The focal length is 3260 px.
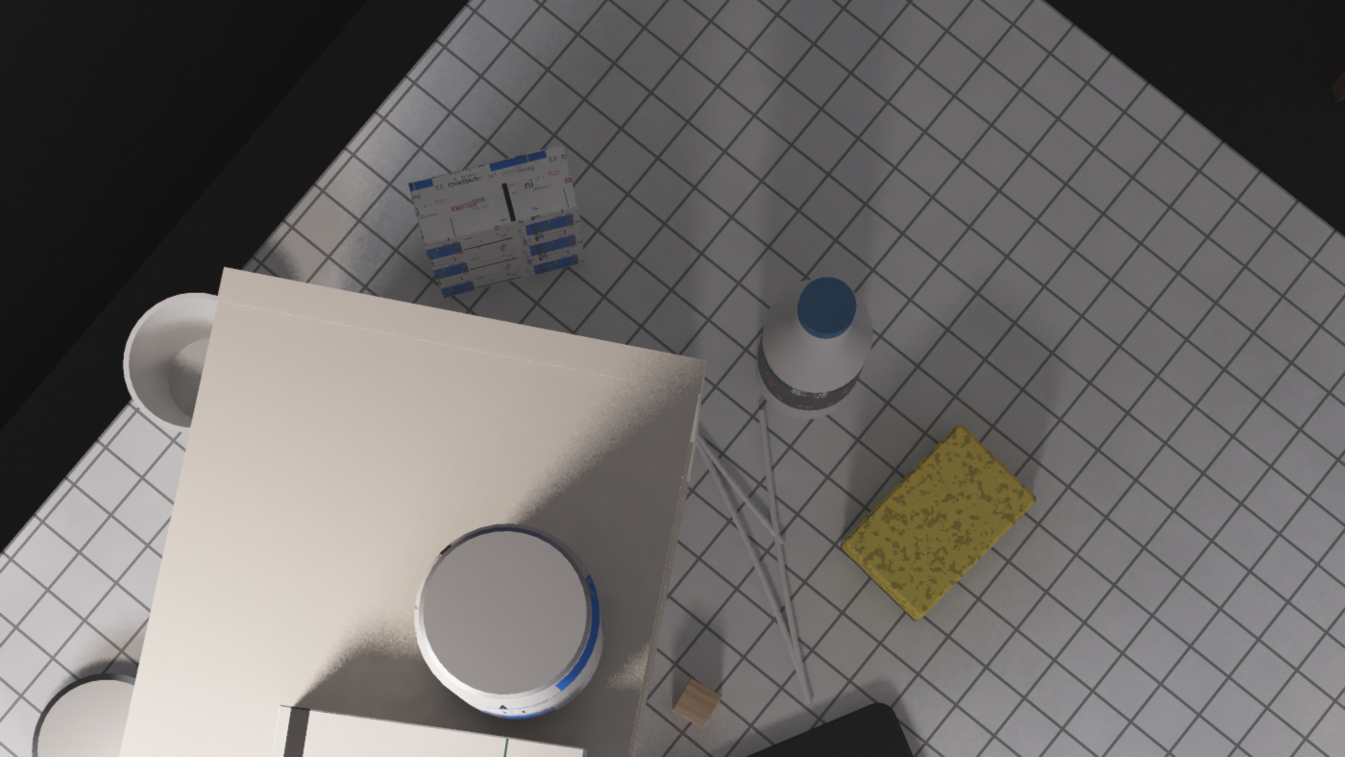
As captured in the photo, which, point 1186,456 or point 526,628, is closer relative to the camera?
point 526,628

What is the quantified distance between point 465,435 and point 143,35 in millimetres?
866

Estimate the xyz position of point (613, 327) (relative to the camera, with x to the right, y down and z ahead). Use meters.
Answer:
(-0.035, -0.030, 1.925)

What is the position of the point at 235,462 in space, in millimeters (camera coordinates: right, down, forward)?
(-203, 39, 1516)

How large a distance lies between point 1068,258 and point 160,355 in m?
0.54

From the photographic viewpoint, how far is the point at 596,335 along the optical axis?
6.314 ft

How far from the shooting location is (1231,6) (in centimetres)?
276.7

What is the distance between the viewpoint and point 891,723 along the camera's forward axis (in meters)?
1.89

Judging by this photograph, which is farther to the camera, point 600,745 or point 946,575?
point 946,575

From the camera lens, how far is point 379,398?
59.86 inches

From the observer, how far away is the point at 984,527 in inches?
73.78

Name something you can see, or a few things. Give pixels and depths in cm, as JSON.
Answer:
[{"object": "cube", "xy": [696, 703], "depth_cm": 187.4}, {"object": "sponge", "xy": [938, 523], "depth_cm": 187.4}]

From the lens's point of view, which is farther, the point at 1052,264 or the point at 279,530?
the point at 1052,264

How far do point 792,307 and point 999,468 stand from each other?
0.649ft

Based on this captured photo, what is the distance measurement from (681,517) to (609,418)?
38.0cm

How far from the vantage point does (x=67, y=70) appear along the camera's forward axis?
7.231 feet

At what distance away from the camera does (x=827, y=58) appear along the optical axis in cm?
194.9

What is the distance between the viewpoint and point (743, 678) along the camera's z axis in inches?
74.68
